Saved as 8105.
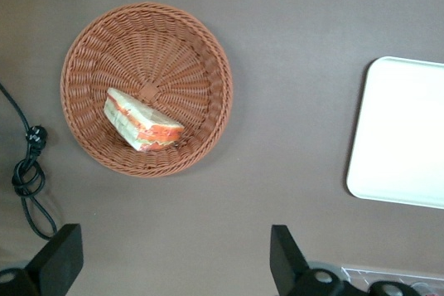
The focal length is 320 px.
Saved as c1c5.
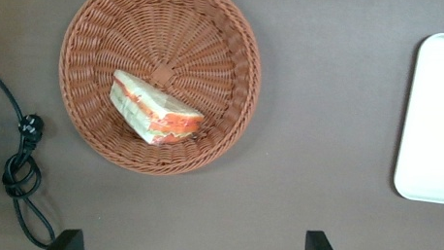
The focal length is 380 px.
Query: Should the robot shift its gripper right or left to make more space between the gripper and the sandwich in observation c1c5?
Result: Right
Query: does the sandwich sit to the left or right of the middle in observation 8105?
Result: Left
